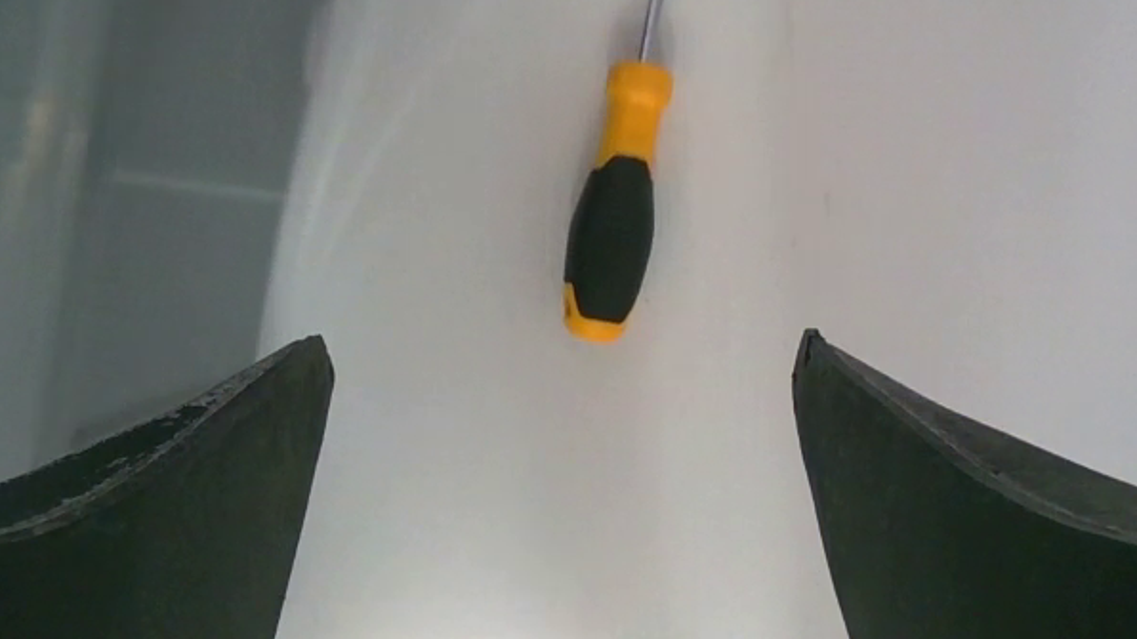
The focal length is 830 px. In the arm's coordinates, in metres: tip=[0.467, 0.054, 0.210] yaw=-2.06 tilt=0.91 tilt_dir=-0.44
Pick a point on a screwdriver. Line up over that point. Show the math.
Screwdriver: pixel (613, 216)
Spot straight below the gripper: (587, 319)
Gap right in the image: about 0.010 m
Gap up in the image: about 0.038 m
Image right, in the arm's axes = (cos(yaw), sin(yaw)) = (cos(-2.06), sin(-2.06)) = (-0.470, -0.883)
Image up, in the arm's axes = (-sin(yaw), cos(yaw)) = (0.883, -0.470)
Move = gap right * image right + gap up * image up = 0.010 * (-0.470, -0.883) + 0.038 * (0.883, -0.470) = (0.029, -0.027) m
Goal = tip + move = (0.467, 0.054) + (0.029, -0.027) = (0.496, 0.027) m
Distance to move = sqrt(0.029^2 + (-0.027)^2) = 0.040 m
Already lined up (within 0.02 m)? 0.040 >= 0.02, so no
